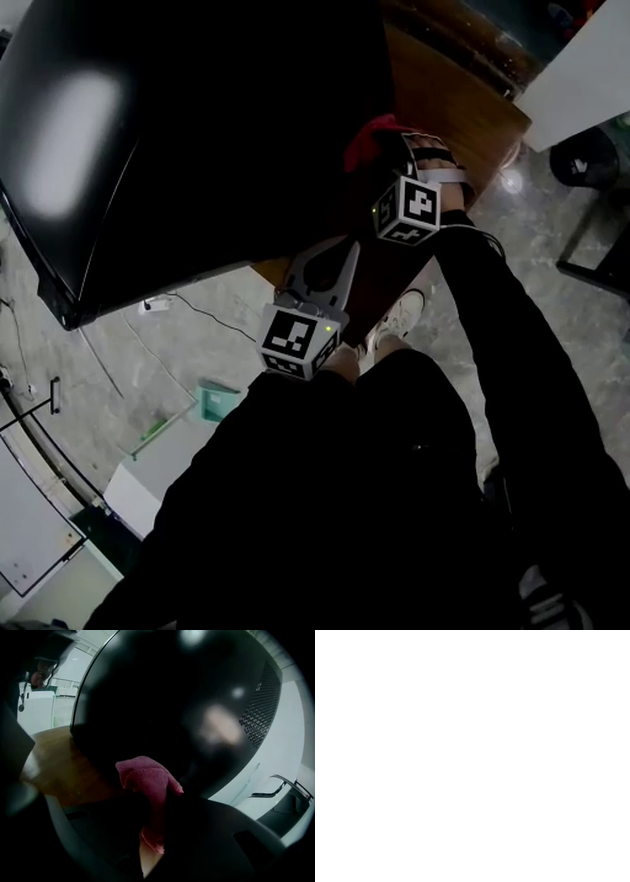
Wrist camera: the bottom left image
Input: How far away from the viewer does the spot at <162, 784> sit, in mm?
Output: 95
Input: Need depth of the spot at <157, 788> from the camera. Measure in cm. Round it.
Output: 9
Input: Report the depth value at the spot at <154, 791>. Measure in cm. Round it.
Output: 9
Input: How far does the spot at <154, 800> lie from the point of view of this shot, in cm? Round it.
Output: 9
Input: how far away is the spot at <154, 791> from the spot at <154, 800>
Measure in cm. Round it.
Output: 1
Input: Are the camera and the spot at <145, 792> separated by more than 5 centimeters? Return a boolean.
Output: True
